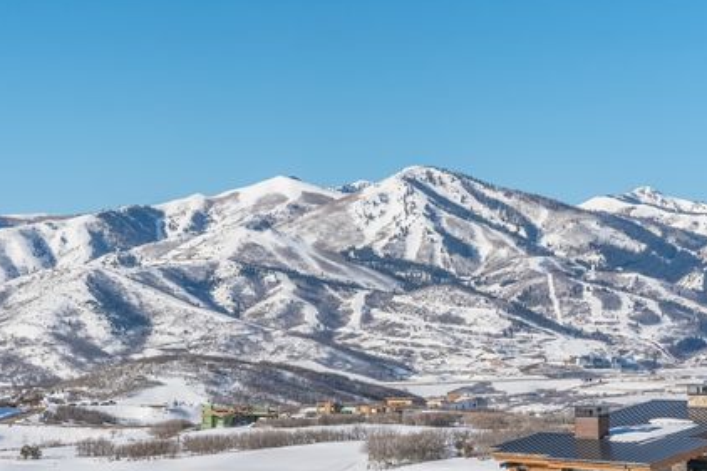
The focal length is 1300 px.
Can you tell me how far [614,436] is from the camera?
4494cm

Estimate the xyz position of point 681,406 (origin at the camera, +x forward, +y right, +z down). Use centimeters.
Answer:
(5301, 1316, 688)

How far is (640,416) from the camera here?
169 feet

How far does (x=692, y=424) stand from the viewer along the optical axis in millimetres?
46233

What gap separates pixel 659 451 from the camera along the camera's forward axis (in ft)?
133

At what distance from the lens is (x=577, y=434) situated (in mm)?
43818

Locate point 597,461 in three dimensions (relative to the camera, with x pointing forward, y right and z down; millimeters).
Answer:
(39967, 7408, 6883)

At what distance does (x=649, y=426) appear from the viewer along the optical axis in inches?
1862

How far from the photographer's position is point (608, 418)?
45.8m

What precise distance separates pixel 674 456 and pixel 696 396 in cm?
1105

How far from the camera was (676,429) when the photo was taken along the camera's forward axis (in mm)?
45669

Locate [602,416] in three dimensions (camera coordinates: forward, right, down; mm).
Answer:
(43261, 8180, 5958)

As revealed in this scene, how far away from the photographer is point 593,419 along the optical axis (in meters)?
43.2
